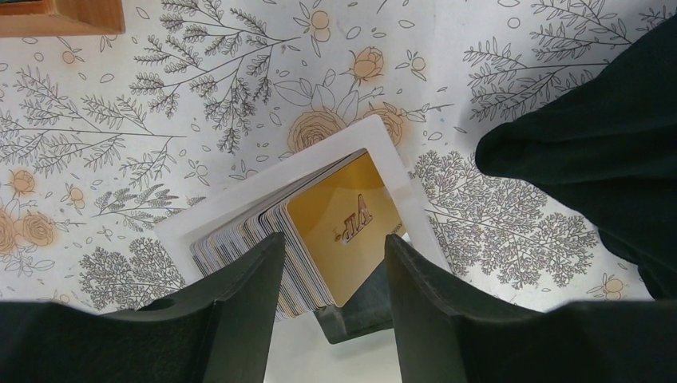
### what is distance of the surface at (578, 253) to the camera
I need it in cm. No need to be exact.
22 cm.

### Relative to the surface at (528, 155), how far back does the surface at (607, 292) sit? I need it in cm. No need to be exact.
7 cm.

### Would you say the surface at (558, 219) sits under 50 cm away from the camera?
Yes.

### From this vantage point, how far off is the surface at (179, 185)? I need it in cm. No need to be exact.
24 cm.

### I'd like the distance from the camera to the surface at (461, 81). I need it in cm. No need to be exact.
20 cm.

### Give me the range from the camera to the surface at (379, 203). I need it in cm. No need to be exact.
18 cm.

